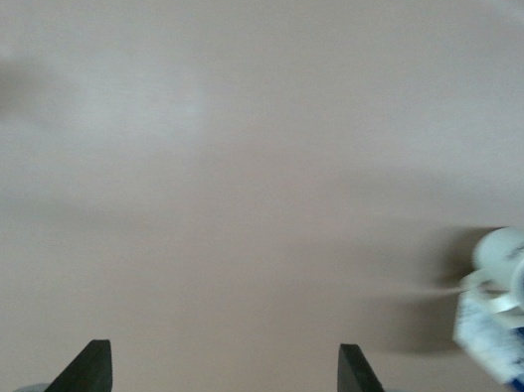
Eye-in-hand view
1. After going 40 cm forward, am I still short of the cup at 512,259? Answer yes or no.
No.
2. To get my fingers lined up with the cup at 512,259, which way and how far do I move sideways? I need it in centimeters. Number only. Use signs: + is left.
-30.3
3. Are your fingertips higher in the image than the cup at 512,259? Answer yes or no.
No.
